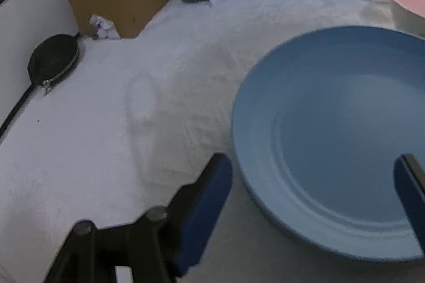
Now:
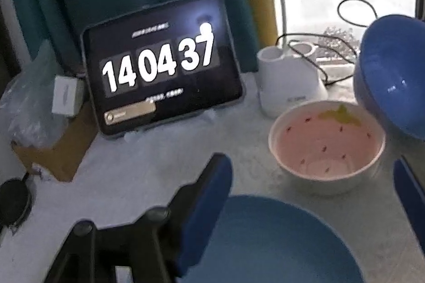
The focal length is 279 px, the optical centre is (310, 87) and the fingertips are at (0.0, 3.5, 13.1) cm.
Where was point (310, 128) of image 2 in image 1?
[414, 3]
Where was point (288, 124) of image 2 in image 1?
out of view
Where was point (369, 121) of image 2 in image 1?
out of view
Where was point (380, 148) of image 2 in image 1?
out of view
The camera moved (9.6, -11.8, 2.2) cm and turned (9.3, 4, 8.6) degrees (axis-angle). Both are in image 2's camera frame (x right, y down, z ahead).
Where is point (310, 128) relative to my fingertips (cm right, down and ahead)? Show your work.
Same point in image 1: (414, 3)
Lens distortion: too large to triangulate
Estimated depth ~ 33.1 cm
Right of the camera = (x - centre x) * depth / focal length = (310 - 310) * 33.1 / 279 = 0.0 cm
Down from the camera = (y - centre y) * depth / focal length = (128 - 87) * 33.1 / 279 = 4.9 cm
Offset = (right, down, depth) - fingertips = (0.0, 4.9, 33.1) - (0.0, 3.5, 13.1) = (0.0, 1.4, 20.0) cm
Between the fingers? no
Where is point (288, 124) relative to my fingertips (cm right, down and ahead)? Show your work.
Same point in image 1: out of view, so can't triangulate
Estimated depth ~ 31.7 cm
Right of the camera = (x - centre x) * depth / focal length = (288 - 310) * 31.7 / 279 = -2.5 cm
Down from the camera = (y - centre y) * depth / focal length = (124 - 87) * 31.7 / 279 = 4.2 cm
Offset = (right, down, depth) - fingertips = (-2.5, 4.2, 31.7) - (0.0, 3.5, 13.1) = (-2.5, 0.7, 18.6) cm
Between the fingers? no
